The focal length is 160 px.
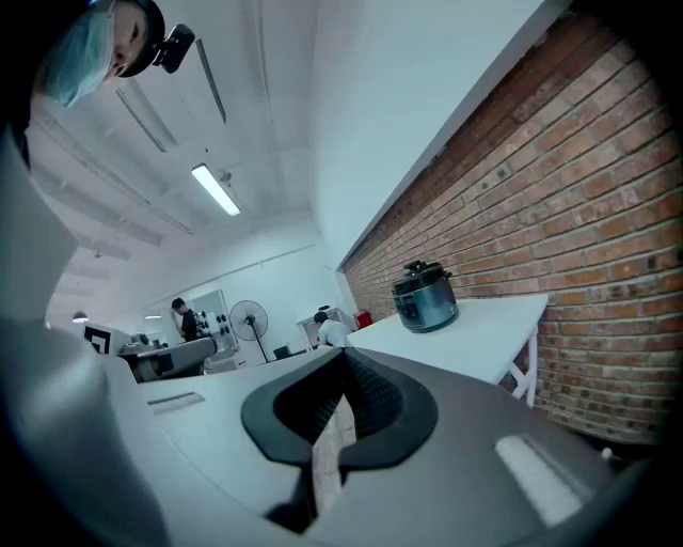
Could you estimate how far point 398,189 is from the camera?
0.811 m

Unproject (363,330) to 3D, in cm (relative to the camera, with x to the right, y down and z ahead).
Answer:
(12.6, 37.2, 95.3)

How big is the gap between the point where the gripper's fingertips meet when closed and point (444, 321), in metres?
0.609

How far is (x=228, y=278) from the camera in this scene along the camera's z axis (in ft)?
10.251

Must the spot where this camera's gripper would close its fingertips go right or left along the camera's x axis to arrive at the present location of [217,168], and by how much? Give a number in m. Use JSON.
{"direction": "left", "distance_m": 1.788}

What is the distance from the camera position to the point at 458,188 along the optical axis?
57.5 centimetres

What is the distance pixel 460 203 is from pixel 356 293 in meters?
2.417

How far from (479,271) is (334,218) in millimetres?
1805

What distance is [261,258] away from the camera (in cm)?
331.2

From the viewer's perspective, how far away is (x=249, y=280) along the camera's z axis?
319.6cm

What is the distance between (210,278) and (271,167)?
2725 millimetres

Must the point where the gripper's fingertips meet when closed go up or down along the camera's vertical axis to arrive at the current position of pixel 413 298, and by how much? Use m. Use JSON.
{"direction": "down", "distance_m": 0.055}

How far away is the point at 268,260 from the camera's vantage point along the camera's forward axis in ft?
10.922

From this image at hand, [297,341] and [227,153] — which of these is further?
[297,341]

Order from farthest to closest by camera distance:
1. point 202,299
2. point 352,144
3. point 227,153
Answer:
1. point 202,299
2. point 227,153
3. point 352,144

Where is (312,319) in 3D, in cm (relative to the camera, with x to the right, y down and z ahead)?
(-62.4, 101.1, 316.2)

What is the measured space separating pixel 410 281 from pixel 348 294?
278.0 cm

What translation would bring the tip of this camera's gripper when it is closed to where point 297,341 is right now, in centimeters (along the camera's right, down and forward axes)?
(-95.1, 144.0, 305.2)

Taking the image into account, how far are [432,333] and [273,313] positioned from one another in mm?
3259

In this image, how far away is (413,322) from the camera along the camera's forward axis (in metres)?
0.588

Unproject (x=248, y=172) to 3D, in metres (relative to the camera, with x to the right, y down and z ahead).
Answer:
(-1.487, -1.532, 2.095)

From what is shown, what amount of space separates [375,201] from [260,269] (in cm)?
303.5

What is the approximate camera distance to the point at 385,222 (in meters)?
1.255

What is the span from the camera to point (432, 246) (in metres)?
0.856

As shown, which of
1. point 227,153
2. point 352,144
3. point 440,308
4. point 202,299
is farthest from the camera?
point 202,299

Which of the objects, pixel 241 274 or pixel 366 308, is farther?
pixel 241 274

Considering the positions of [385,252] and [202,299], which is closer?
[385,252]
